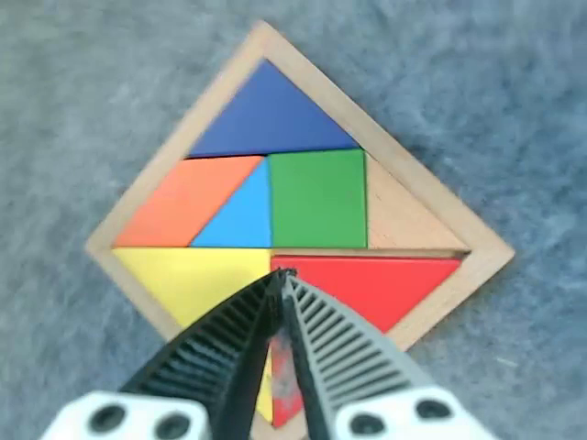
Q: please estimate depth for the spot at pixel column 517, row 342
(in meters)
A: 0.146 meters
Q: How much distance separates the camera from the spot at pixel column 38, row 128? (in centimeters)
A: 19.2 centimeters
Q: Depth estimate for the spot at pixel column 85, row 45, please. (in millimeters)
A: 182 millimeters
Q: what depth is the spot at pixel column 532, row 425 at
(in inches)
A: 5.8 inches
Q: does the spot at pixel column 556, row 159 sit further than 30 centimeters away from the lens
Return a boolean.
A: false
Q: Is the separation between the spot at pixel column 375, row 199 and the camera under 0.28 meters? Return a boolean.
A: true
